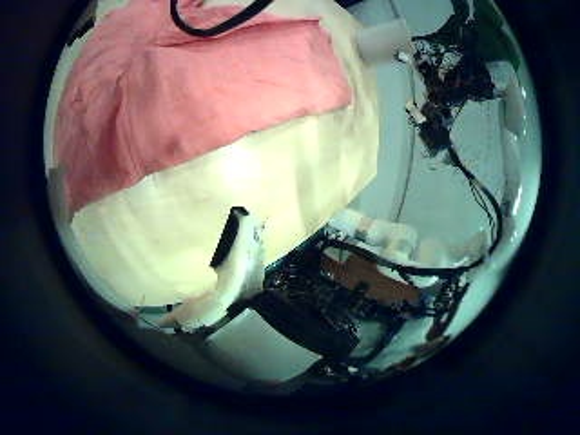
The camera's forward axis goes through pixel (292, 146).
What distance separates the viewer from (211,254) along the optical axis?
0.593 ft

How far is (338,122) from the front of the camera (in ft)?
1.204

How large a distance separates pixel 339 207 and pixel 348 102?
346 millimetres

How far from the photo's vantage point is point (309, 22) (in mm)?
240

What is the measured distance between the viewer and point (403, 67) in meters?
0.707

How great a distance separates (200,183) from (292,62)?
26.3 cm

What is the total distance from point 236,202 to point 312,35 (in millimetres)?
385

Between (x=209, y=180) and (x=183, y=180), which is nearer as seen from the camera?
(x=183, y=180)

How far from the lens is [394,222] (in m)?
1.007

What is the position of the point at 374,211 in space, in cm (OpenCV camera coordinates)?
(81.6, 64.1, 115.6)

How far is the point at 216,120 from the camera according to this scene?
0.495 ft

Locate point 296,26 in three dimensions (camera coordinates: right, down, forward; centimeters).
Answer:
(0.9, -25.2, 22.7)

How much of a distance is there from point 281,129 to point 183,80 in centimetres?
17.5

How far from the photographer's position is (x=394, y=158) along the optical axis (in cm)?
93.8

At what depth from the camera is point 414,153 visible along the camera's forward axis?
0.809 metres

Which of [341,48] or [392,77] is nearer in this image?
[341,48]

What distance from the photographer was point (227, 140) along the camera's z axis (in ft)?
0.536

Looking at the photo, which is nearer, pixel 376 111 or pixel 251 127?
pixel 251 127

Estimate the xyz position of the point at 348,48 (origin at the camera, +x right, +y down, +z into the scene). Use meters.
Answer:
(0.193, -0.337, 0.381)

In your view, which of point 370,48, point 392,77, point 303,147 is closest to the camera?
point 303,147

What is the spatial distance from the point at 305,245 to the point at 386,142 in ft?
3.173

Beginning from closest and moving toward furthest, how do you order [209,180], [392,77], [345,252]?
[209,180], [392,77], [345,252]

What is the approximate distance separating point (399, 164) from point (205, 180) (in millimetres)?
1232
